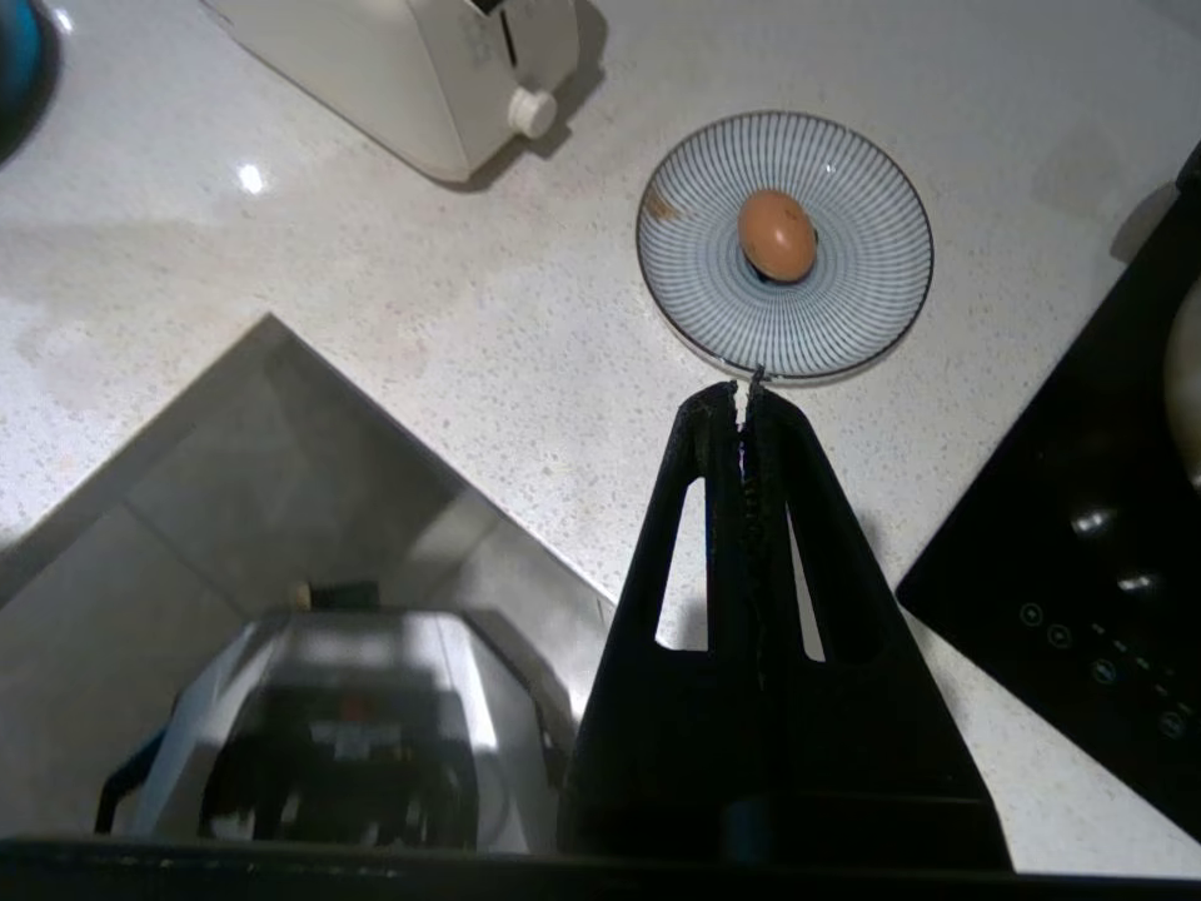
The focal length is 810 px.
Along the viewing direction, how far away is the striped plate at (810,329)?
~49.9 cm
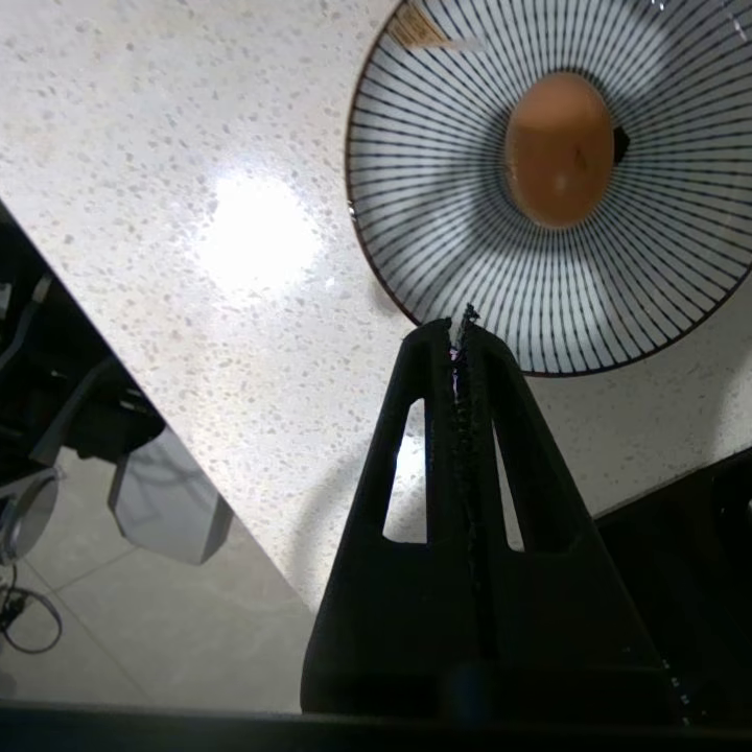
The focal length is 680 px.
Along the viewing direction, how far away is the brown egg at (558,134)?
~26.0 cm
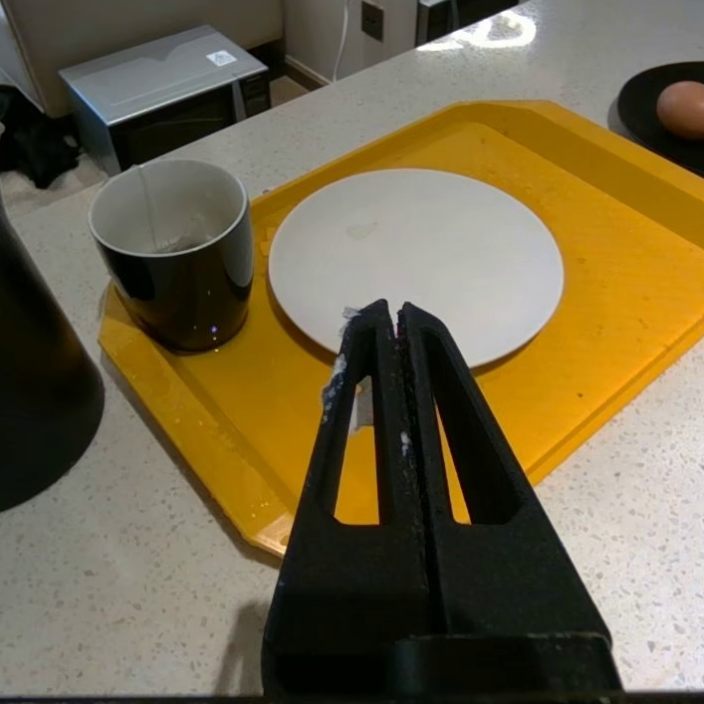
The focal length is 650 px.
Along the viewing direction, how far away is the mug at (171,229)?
~42.5 cm
